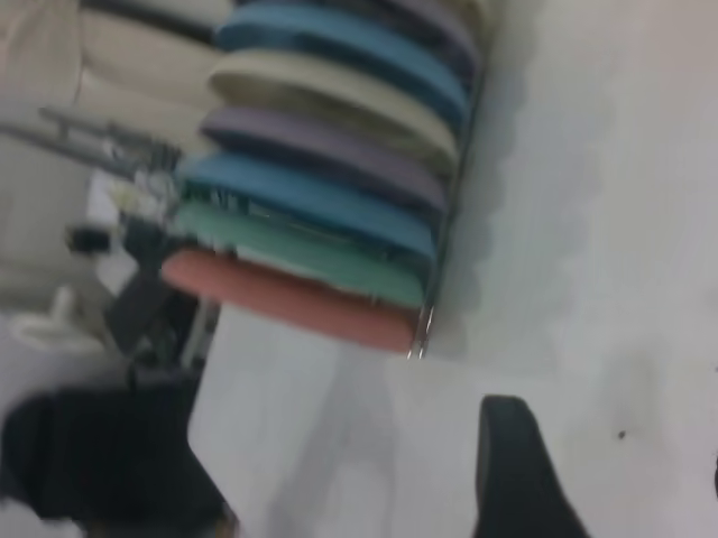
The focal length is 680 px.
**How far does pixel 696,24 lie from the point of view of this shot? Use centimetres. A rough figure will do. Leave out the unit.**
38

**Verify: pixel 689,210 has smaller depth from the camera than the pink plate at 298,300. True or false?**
true

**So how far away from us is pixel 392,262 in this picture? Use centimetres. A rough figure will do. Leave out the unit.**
47

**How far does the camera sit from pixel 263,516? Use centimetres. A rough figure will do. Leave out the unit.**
71

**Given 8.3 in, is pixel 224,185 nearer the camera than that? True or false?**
false

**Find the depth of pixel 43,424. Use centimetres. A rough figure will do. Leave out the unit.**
265

